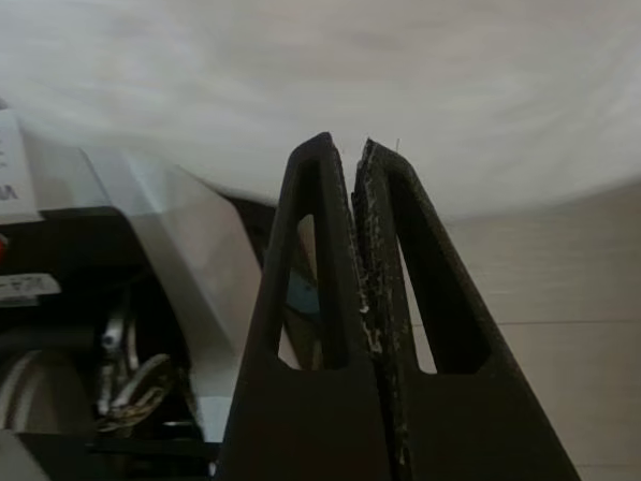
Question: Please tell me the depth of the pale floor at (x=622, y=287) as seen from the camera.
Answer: 88.0 cm

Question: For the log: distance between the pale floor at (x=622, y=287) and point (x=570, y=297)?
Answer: 6.4 cm

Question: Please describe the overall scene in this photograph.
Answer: Two dark, tapered gripper fingers with cut-out openings extend up from the bottom of the view, their tips close together. A soft-looking white surface spans the top, and a pale surface with thin straight seams lies at the right. At the left there is a dark area holding assorted items, some of them shiny, along with white labels or papers.

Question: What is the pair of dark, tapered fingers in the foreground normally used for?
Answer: They are normally used for grasping and holding objects.

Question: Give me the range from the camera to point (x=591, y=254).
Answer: 86.5 cm

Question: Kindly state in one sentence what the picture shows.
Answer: The picture shows a dark two-fingered gripper in front of a white surface, with a pale, seamed surface to the right and a dark area of assorted items to the left.

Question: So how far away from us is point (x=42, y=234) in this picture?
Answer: 62.0 cm

